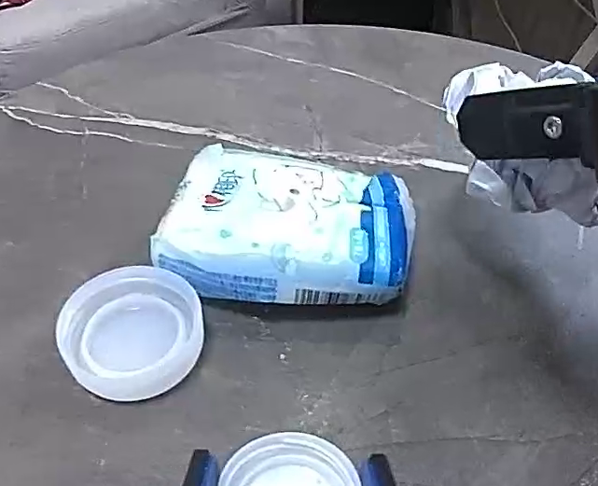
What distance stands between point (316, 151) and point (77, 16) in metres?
0.80

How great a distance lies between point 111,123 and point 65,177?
1.69 inches

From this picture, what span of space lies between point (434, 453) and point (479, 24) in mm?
1618

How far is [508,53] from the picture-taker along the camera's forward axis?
32.9 centimetres

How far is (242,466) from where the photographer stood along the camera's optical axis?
0.391ft

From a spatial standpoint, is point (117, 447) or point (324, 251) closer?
point (117, 447)

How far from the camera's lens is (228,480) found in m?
0.12

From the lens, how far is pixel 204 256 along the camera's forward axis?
0.15 metres

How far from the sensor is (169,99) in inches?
10.37

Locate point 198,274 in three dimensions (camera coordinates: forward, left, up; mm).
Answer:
(155, 27, -8)

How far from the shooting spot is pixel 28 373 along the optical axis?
14.4 centimetres

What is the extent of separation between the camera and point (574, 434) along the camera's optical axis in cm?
13.3

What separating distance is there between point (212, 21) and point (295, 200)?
96.1cm

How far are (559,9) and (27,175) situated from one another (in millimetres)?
1408

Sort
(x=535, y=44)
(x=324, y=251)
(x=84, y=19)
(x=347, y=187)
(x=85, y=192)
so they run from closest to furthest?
(x=324, y=251) → (x=347, y=187) → (x=85, y=192) → (x=84, y=19) → (x=535, y=44)

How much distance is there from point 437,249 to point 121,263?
0.10 m

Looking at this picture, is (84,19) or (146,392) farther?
(84,19)

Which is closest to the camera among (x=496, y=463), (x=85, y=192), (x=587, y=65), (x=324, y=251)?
(x=496, y=463)

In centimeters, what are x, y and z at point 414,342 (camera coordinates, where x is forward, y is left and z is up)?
(15.6, -3.2, -2.7)

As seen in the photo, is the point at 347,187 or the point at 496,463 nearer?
the point at 496,463

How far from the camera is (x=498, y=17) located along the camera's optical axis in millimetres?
1445

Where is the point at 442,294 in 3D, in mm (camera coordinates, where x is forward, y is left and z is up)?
(170, -44, -15)

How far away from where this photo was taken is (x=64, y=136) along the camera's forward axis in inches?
9.45
